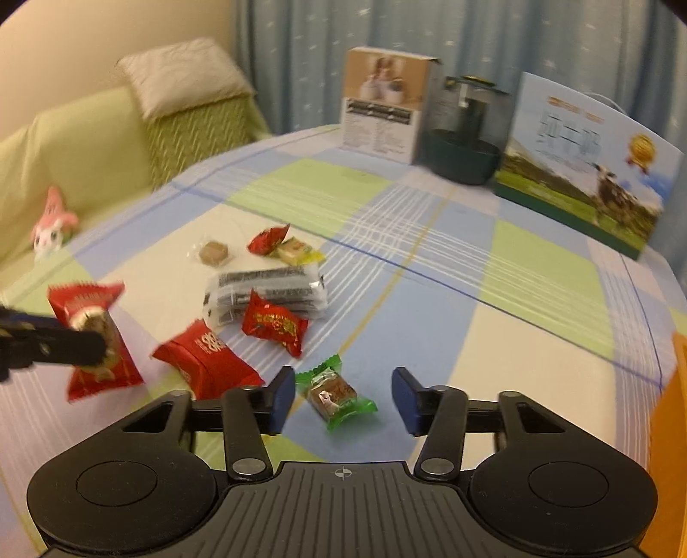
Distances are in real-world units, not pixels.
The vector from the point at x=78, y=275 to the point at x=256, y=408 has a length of 28.7 cm.
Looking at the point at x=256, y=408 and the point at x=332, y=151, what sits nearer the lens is the point at x=256, y=408.
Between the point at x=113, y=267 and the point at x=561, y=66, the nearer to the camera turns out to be the point at x=113, y=267.
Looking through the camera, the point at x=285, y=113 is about 118.1 cm away.
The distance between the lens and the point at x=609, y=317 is 24.8 cm.
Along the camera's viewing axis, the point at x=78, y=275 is 24.1 cm out.
